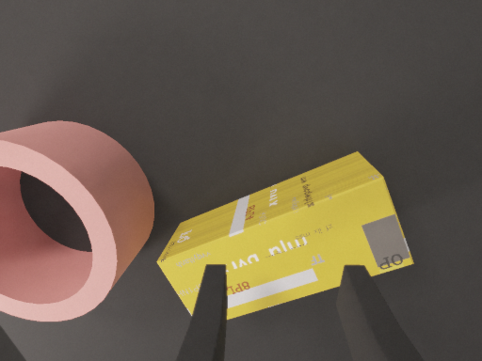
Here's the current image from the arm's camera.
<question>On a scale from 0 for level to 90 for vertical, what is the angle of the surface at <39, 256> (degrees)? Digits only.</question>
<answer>90</answer>
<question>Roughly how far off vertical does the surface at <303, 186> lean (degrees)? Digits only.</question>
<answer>0</answer>
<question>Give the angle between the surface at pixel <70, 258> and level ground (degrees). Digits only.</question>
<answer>90</answer>
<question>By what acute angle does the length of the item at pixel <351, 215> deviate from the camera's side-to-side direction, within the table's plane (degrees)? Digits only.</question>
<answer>26</answer>
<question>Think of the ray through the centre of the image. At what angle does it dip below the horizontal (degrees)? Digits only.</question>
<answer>69</answer>
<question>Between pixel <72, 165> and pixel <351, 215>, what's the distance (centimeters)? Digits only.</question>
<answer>12</answer>
